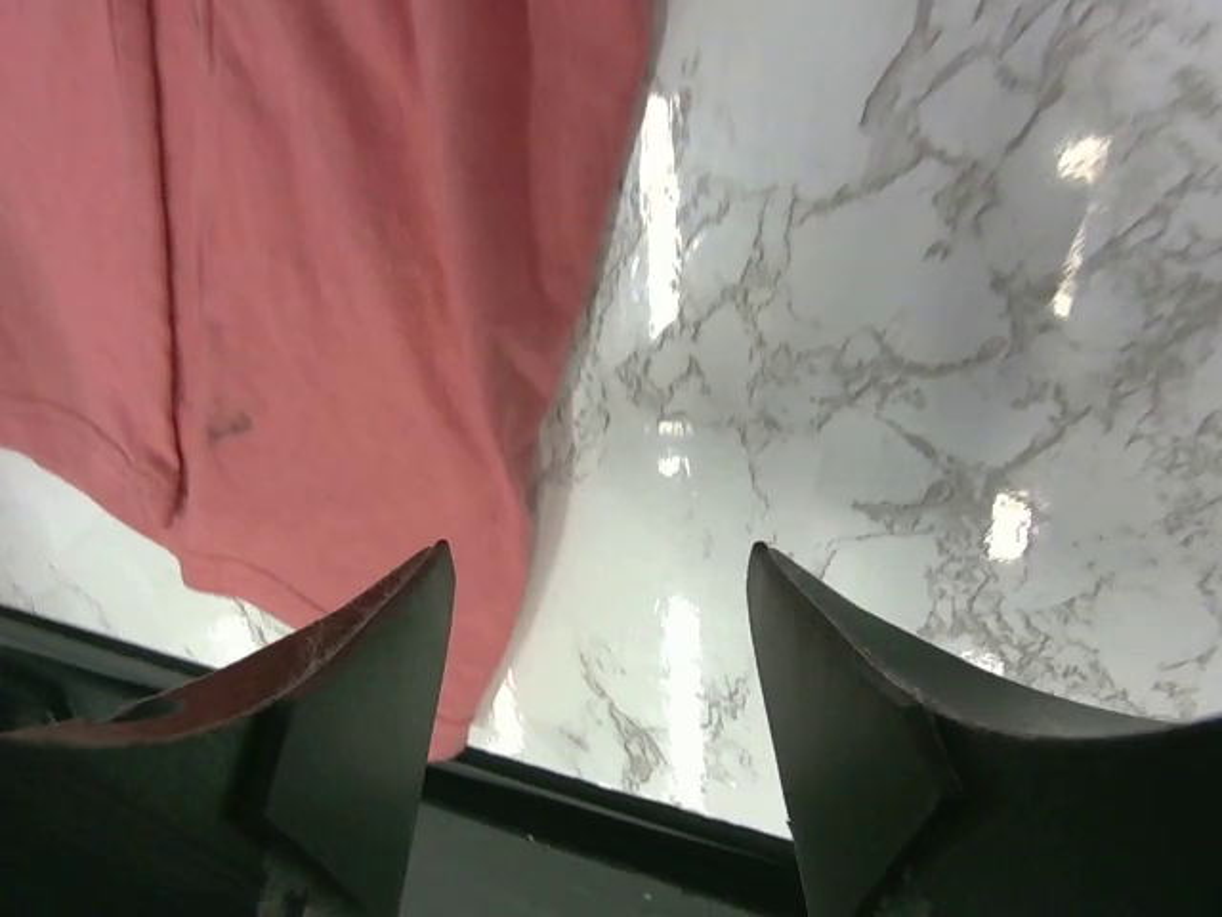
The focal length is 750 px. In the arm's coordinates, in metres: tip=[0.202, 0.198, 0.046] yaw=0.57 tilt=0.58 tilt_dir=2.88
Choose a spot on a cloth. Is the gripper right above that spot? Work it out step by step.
Cloth: at (302, 228)
Where the gripper would land: (660, 486)
Offset right in the image ≈ -0.095 m
Offset up in the image ≈ 0.055 m
Image right, in the arm's axes = (cos(yaw), sin(yaw)) = (cos(0.57), sin(0.57)) = (0.842, 0.540)
Image up, in the arm's axes = (-sin(yaw), cos(yaw)) = (-0.540, 0.842)
Move = offset right × image right + offset up × image up = -0.095 × (0.842, 0.540) + 0.055 × (-0.540, 0.842) = (-0.110, -0.005) m
Target = tip + move = (0.202, 0.198) + (-0.110, -0.005) = (0.092, 0.193) m
Distance to move = √((-0.110)² + (-0.005)²) = 0.110 m
Lined up (within 0.02 m)? 0.110 ≥ 0.02, so no
